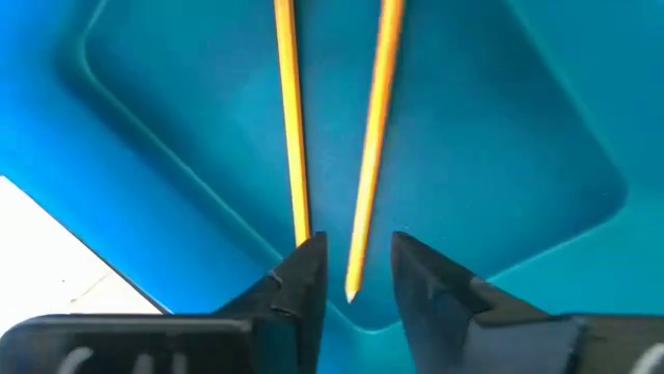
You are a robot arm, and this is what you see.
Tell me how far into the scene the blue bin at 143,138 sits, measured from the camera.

About 18.2 centimeters.

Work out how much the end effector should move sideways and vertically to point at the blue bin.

Left 11.4 centimeters, up 2.0 centimeters.

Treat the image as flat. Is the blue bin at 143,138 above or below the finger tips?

Above.

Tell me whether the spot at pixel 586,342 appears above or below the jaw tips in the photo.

Below.

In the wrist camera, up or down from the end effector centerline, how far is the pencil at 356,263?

Down 4.8 centimeters.

